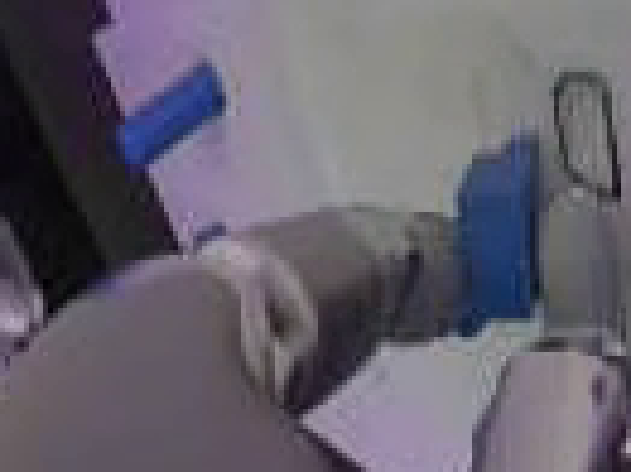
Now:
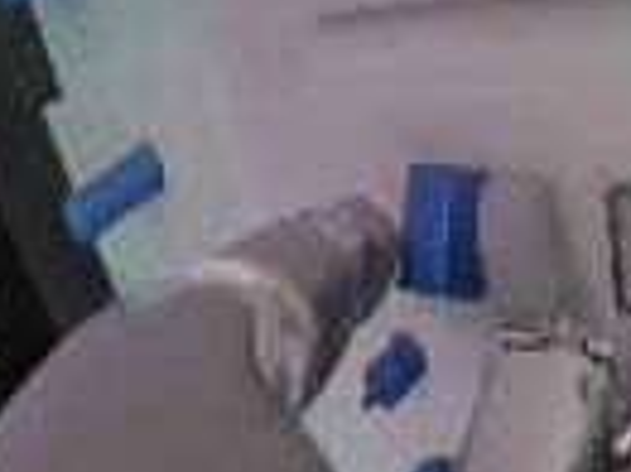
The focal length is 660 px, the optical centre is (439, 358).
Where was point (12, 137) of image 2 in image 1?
[58, 66]
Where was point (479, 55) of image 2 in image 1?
out of view
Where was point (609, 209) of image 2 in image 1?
out of view
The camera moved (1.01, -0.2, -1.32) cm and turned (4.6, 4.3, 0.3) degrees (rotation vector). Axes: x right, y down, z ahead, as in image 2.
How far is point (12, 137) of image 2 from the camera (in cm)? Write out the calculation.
Match in image 1: (58, 66)
Lens distortion: too large to triangulate
Depth by eye ≈ 38.6 cm
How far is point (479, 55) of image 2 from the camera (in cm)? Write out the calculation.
Match in image 1: out of view, so can't triangulate
Depth by eye ≈ 12.7 cm
